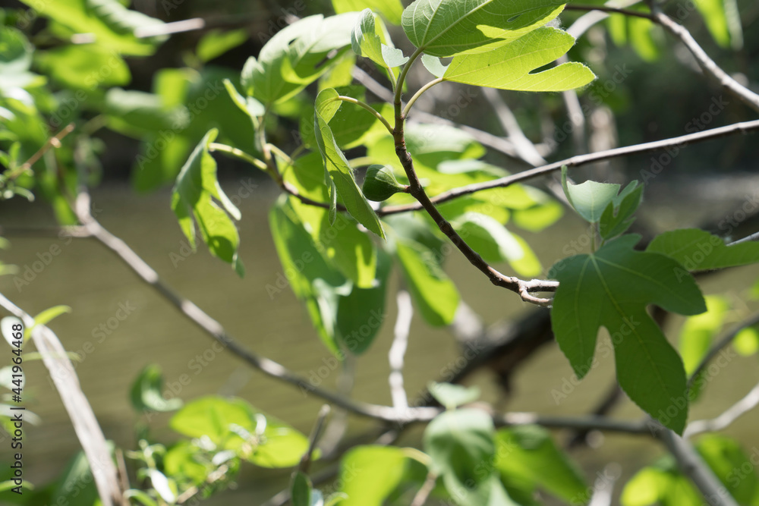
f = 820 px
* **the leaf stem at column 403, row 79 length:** 4 centimetres.
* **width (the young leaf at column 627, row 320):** 8 centimetres.
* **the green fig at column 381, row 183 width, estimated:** 2 centimetres.
